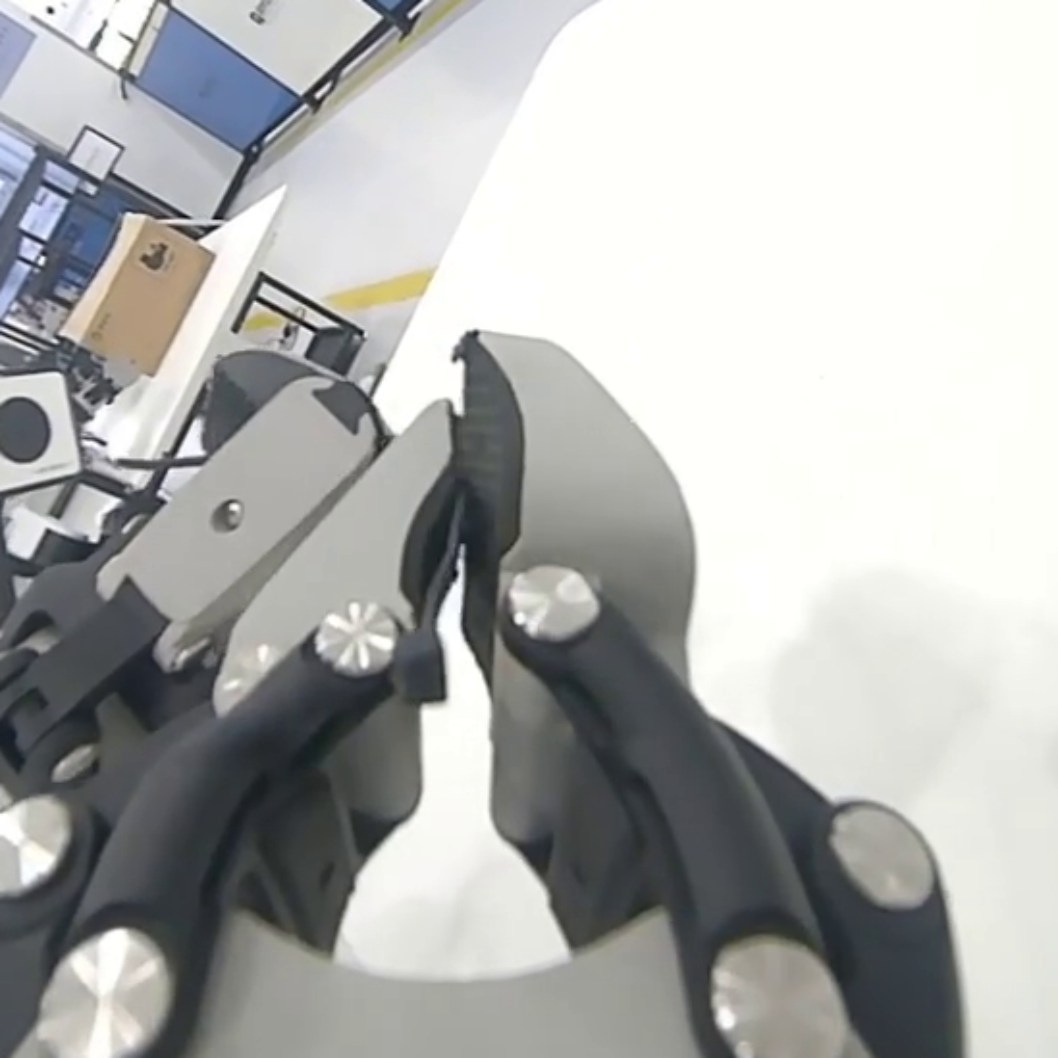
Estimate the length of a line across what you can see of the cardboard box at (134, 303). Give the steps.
Actual size ≈ 28.3 cm
Edge pixels: (104, 356), (176, 231)
Size in the image = √((176 − 104)² + (356 − 231)²) = 144 px
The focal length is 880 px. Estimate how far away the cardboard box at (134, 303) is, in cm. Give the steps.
Distance = focal length × actual size / size in the image = 880 × 28.3 / 144 = 172.9 cm
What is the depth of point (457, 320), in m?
0.58
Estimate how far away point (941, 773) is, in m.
0.22
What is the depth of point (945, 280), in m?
0.28
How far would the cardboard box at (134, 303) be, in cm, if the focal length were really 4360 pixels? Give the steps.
Distance = focal length × actual size / size in the image = 4360 × 28.3 / 144 = 856.9 cm
